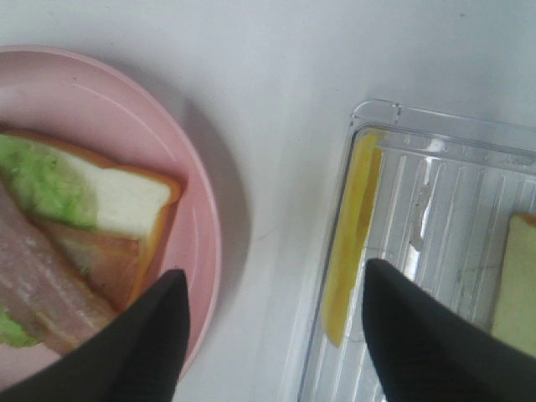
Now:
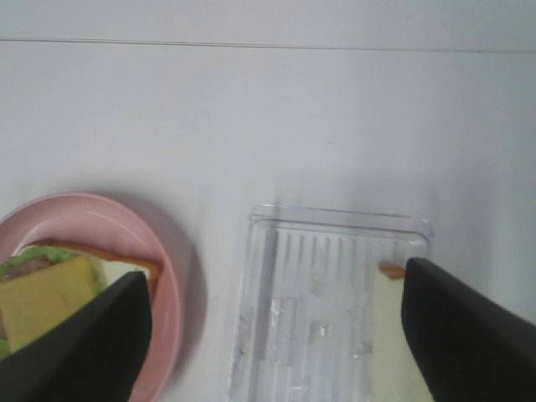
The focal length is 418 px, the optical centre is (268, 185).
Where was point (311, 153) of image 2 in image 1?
[440, 32]
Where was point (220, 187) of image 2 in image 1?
[287, 70]
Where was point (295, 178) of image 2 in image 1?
[408, 70]
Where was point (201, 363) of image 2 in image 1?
[233, 324]
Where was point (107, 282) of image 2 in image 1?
[99, 200]
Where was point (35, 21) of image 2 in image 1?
out of view
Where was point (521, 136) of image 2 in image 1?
out of view
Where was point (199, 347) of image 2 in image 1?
[232, 304]
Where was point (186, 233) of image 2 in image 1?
[225, 136]
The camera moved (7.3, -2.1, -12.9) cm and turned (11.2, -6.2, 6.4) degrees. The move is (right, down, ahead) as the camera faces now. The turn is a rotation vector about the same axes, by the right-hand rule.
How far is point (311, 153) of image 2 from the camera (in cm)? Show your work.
Same point in image 1: (440, 32)
Lens distortion: small
Without the rotation = (440, 32) rotated by (-11.2, 6.2, -6.4) degrees = (470, 94)
Parallax in x = 470 − 311 = 159 px
Pixels from centre = 470 − 268 = 202 px
Depth = (focal length × move right − pixels from centre × move ahead) / parallax = (418 × 7.3 − 202 × (-12.9)) / 159 = (3051.4 − (-2605.8)) / 159 = 5657.2 / 159 = 35.6 cm
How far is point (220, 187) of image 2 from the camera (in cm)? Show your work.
Same point in image 1: (287, 70)
Lens distortion: small
Without the rotation = (287, 70) rotated by (-11.2, 6.2, -6.4) degrees = (323, 150)
Parallax in x = 323 − 220 = 103 px
Pixels from centre = 323 − 268 = 55 px
Depth = (focal length × move right − pixels from centre × move ahead) / parallax = (418 × 7.3 − 55 × (-12.9)) / 103 = (3051.4 − (-709.5)) / 103 = 3760.9 / 103 = 36.5 cm
